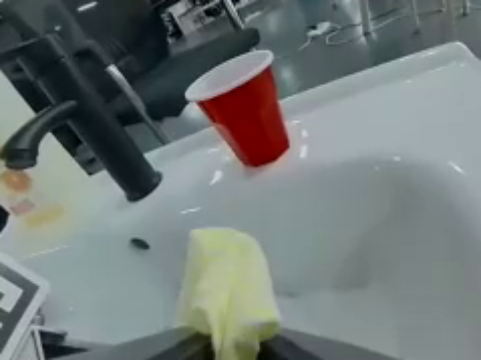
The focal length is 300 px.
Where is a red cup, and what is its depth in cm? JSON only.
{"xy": [246, 111], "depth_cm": 21.7}
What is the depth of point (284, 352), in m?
0.079
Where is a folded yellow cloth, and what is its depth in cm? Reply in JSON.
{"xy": [228, 312], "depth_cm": 9.5}
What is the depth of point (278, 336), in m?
0.087
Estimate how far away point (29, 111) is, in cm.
30.0
